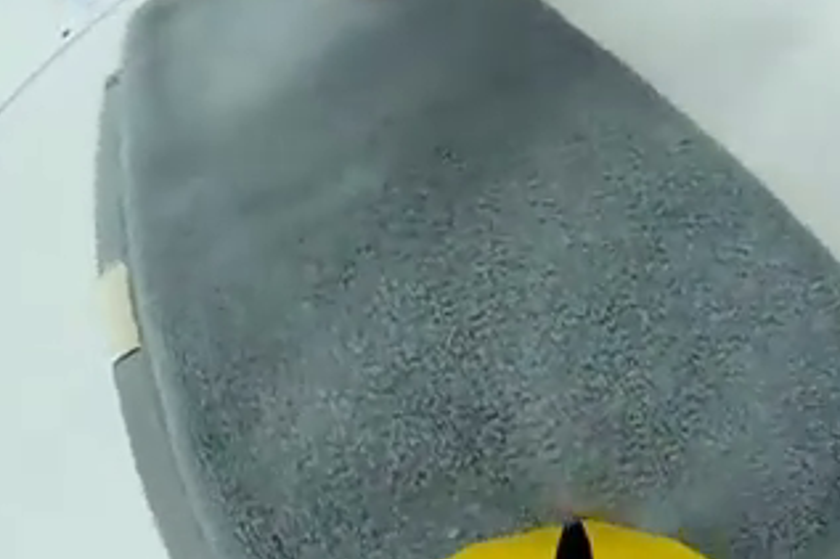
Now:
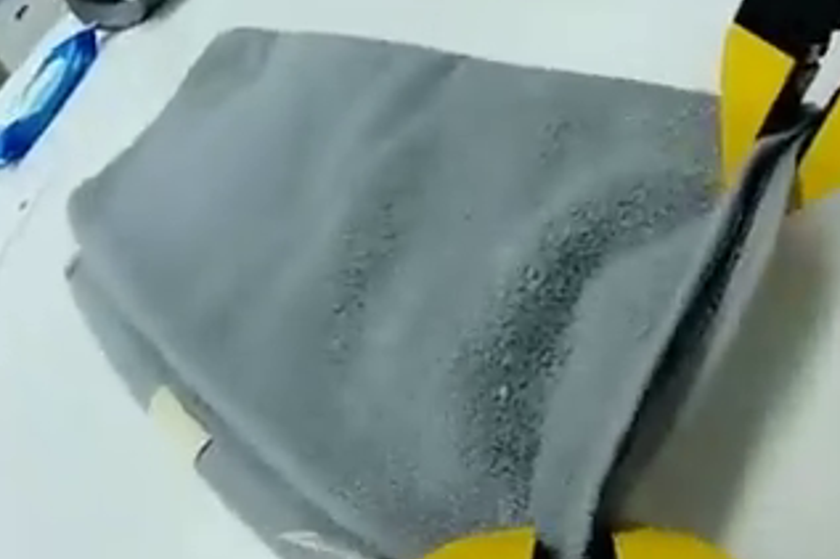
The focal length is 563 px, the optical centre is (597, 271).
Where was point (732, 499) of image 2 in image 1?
out of view
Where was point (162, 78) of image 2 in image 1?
out of view
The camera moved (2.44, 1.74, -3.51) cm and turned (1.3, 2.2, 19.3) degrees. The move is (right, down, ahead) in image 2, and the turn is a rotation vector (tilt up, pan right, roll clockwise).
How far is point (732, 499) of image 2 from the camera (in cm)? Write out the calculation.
Same point in image 1: out of view, so can't triangulate
Depth ≈ 14.4 cm
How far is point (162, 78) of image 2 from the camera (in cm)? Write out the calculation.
Same point in image 1: out of view, so can't triangulate
Depth ≈ 31.3 cm
